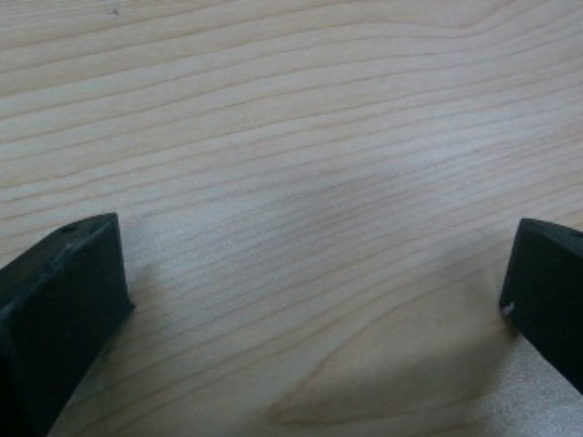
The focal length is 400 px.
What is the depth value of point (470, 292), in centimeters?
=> 10.0 centimeters
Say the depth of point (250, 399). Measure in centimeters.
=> 8.7 centimeters
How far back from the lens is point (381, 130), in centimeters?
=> 12.0 centimeters
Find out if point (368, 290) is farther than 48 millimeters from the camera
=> yes
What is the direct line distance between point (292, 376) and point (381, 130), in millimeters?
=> 74 millimeters
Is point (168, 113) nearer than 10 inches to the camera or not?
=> yes
